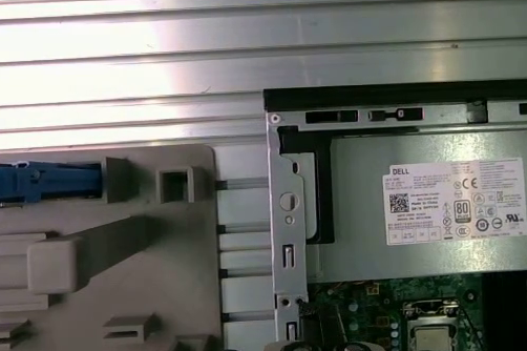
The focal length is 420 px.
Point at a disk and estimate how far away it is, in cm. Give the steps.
Position in the image: (38, 182)
Opposite edges: (40, 162), (43, 200)
Size in the image = sqrt((43 - 40)^2 + (200 - 162)^2) = 38 px
True size ≈ 2.4 cm
Distance = focal length * true size / size in the image = 420 * 2.4 / 38 = 26.5 cm
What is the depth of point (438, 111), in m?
0.213
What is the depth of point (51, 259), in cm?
22.8
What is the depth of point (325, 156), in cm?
20.9
